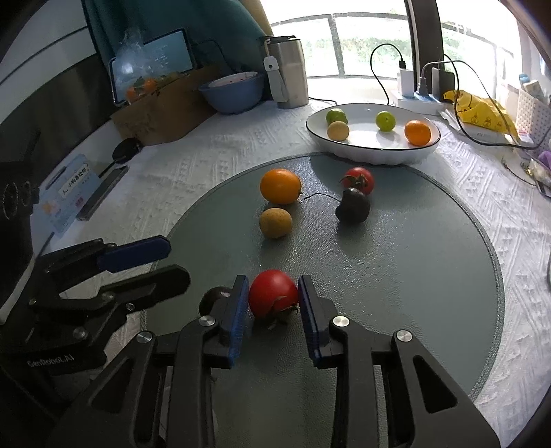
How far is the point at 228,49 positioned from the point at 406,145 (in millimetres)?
528

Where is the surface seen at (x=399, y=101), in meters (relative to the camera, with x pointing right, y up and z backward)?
(0.235, 0.228, -0.289)

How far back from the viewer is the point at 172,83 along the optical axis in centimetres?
34.9

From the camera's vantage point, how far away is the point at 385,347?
6.4 cm

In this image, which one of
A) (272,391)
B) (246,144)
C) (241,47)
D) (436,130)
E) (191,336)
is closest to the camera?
(191,336)

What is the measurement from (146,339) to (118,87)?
1.980ft

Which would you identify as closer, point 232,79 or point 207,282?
point 207,282

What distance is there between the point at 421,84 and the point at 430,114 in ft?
0.23

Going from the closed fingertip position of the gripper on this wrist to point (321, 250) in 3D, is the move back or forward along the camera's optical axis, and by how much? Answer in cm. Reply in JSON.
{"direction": "forward", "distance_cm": 2.6}

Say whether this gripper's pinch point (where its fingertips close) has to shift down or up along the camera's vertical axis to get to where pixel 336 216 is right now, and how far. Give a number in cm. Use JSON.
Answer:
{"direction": "up", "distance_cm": 4.4}

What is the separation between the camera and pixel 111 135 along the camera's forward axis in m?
0.46

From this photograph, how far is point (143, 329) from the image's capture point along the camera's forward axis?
14.1cm

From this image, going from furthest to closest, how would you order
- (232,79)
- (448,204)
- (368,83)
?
(368,83) > (232,79) > (448,204)

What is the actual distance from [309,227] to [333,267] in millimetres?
43

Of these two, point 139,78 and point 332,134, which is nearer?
point 332,134

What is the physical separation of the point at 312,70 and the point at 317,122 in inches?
71.11

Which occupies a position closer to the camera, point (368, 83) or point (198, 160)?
point (198, 160)

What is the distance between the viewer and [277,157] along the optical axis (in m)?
0.27

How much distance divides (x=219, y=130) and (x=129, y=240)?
0.912 feet

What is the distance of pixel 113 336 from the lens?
0.14 metres

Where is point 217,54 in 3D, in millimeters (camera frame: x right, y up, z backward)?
(-160, 499, -455)

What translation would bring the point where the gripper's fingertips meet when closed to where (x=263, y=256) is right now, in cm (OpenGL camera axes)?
(-0.8, 1.2, -3.5)

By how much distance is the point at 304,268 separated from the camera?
149mm

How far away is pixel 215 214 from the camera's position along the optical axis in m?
0.21

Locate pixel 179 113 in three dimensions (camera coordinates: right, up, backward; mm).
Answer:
(-208, 250, -397)

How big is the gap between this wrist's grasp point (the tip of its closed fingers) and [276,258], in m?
0.03

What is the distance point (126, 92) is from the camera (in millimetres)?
349
